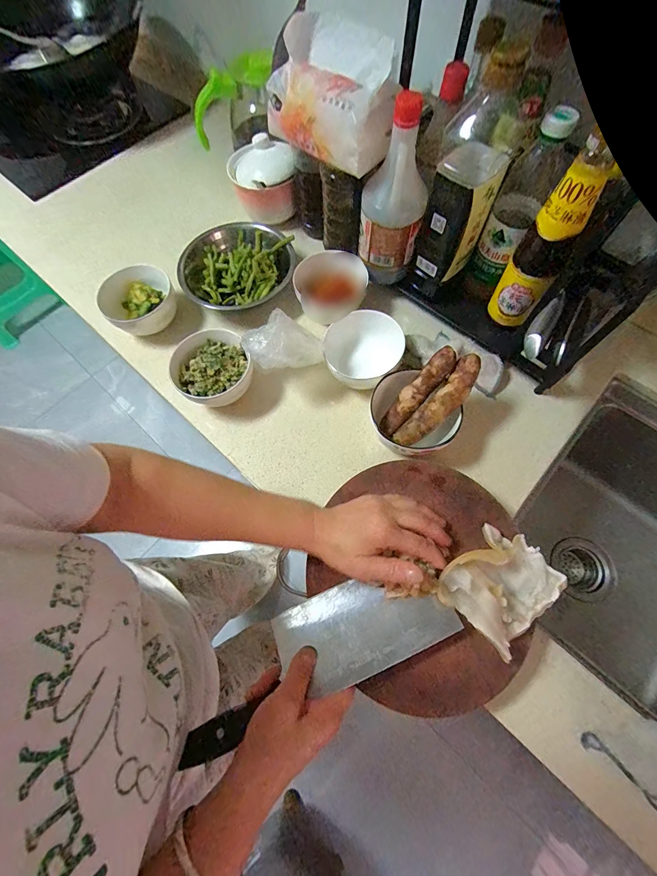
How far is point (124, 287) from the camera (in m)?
0.507
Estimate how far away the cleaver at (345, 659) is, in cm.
34.3
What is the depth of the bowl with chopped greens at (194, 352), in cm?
48.9
